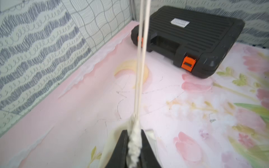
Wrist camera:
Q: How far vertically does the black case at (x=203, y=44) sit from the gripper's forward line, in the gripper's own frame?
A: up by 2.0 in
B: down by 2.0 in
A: A
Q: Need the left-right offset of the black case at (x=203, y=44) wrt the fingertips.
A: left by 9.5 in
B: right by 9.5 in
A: B
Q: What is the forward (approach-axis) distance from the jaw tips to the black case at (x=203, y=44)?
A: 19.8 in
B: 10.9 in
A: B
